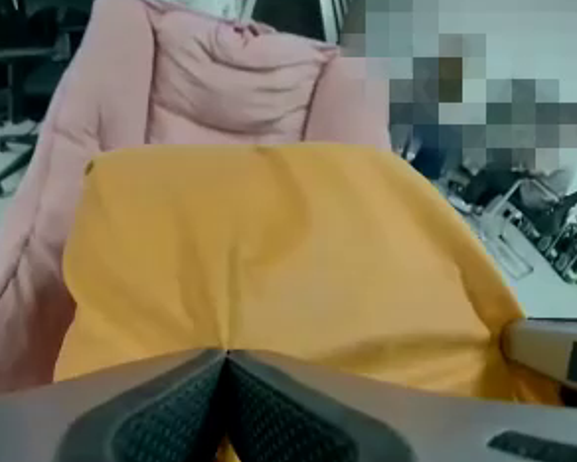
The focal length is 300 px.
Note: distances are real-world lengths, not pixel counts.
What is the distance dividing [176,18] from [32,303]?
22.19 inches

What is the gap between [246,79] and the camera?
0.546 m

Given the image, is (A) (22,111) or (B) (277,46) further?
(A) (22,111)

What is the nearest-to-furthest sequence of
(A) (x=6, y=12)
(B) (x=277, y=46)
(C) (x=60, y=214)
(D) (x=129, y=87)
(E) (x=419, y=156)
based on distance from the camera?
(C) (x=60, y=214), (D) (x=129, y=87), (B) (x=277, y=46), (A) (x=6, y=12), (E) (x=419, y=156)

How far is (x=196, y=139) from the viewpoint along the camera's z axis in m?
0.550

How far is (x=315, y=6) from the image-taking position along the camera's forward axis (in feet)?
14.553

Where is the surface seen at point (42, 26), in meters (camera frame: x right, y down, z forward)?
(-1.091, -0.948, 0.882)

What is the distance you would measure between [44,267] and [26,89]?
2.878 ft

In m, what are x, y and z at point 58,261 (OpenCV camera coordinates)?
(-0.264, 0.042, 0.282)

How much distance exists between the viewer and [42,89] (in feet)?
2.371

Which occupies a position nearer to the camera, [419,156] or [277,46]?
[277,46]

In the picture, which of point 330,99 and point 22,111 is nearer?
point 330,99

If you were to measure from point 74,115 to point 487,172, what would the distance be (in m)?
2.698

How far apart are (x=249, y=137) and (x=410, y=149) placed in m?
2.202

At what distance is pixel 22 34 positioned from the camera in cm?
83.4

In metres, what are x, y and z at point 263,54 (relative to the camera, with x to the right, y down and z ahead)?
(-0.039, -0.361, 0.549)

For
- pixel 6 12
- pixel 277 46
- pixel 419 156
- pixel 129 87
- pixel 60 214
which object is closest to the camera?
pixel 60 214

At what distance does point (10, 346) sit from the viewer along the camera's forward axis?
213 mm

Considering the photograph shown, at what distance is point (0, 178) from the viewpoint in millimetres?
833

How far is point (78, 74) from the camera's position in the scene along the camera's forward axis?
354 mm

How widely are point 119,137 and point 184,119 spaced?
145mm

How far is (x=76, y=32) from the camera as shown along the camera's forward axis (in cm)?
98.3

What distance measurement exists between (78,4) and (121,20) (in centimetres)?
104.4
